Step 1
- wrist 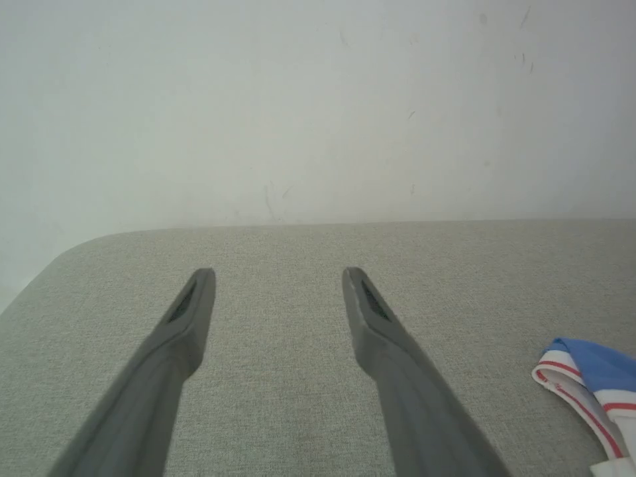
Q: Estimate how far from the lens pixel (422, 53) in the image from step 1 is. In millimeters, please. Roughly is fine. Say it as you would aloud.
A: four hundred eighty-two millimetres
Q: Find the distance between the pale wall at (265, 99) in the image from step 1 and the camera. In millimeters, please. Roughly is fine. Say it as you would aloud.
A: four hundred ninety-four millimetres
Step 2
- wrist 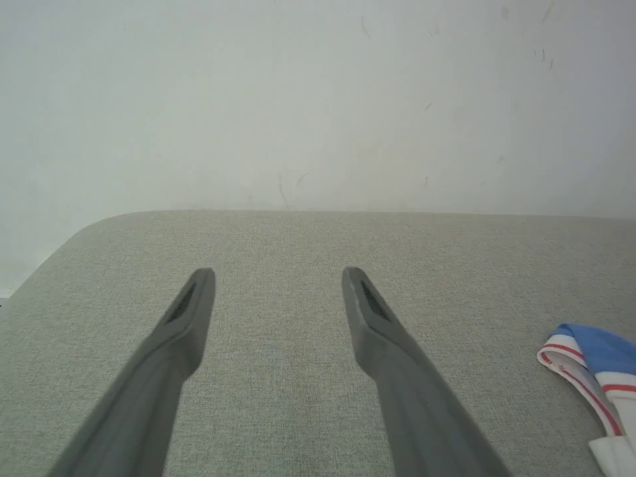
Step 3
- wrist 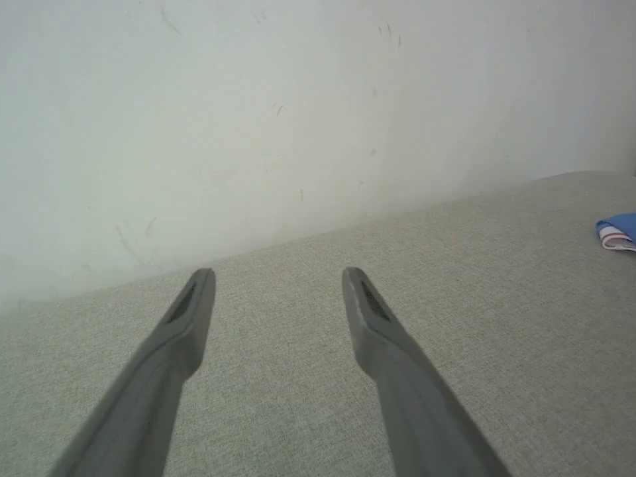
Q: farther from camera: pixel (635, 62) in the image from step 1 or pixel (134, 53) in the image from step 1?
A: pixel (635, 62) in the image from step 1
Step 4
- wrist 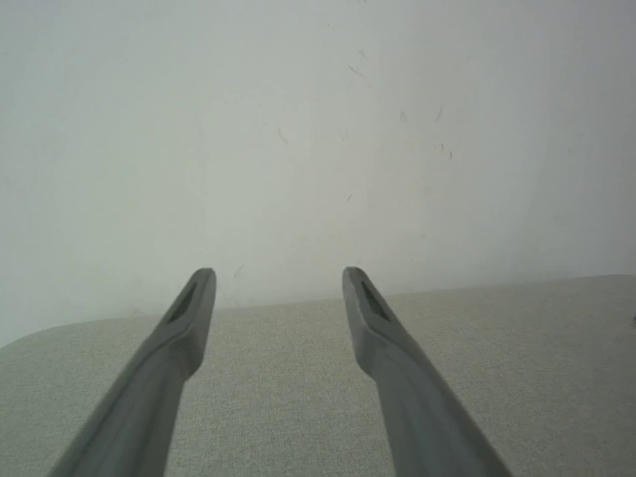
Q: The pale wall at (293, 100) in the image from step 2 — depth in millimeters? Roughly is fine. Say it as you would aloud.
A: five hundred fifteen millimetres
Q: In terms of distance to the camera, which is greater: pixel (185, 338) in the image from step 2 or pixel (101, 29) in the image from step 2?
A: pixel (101, 29) in the image from step 2
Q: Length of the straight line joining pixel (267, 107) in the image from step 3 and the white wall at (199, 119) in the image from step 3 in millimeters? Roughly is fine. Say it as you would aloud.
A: eighty-eight millimetres
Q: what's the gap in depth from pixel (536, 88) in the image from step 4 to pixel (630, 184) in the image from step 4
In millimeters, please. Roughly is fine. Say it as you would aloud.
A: one hundred eighteen millimetres
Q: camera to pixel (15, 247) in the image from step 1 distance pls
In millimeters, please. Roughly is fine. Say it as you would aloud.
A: five hundred eighty-seven millimetres
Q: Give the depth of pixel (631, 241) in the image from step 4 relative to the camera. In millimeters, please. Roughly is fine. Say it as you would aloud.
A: seven hundred forty-seven millimetres
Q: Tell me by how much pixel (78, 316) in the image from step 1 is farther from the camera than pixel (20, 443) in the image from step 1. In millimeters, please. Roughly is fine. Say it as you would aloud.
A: ninety-eight millimetres
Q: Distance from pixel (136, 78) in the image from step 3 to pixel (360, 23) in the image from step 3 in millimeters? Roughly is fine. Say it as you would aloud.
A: two hundred eighty-three millimetres
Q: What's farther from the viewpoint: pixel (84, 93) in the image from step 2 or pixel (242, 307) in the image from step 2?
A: pixel (84, 93) in the image from step 2
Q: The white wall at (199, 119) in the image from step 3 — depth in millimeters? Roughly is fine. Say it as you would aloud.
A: three hundred eighty-eight millimetres
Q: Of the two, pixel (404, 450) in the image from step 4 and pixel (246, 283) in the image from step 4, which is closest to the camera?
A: pixel (404, 450) in the image from step 4
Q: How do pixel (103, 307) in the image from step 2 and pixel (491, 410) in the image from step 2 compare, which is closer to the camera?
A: pixel (491, 410) in the image from step 2
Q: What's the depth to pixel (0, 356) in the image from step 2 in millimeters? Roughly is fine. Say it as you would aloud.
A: two hundred thirty-eight millimetres
